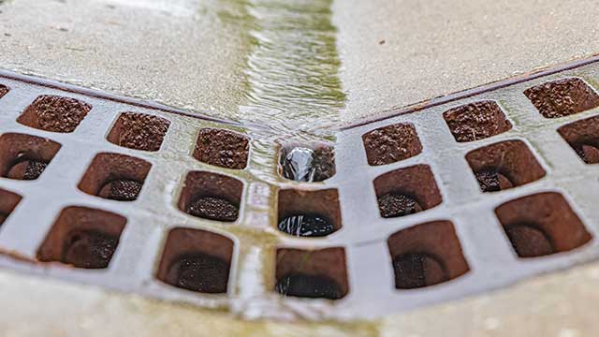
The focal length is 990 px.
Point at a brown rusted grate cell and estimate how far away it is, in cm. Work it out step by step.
Location: (542, 225)
Opposite edges: (495, 212), (590, 235)
Size in the image = sqrt((590 - 495)^2 + (235 - 212)^2) = 98 px
Real size: about 4.0 cm
Distance = focal length * real size / size in the image = 990 * 4.0 / 98 = 40.4 cm
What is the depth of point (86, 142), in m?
0.449
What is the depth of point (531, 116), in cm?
46.2
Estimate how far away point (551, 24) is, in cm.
54.9
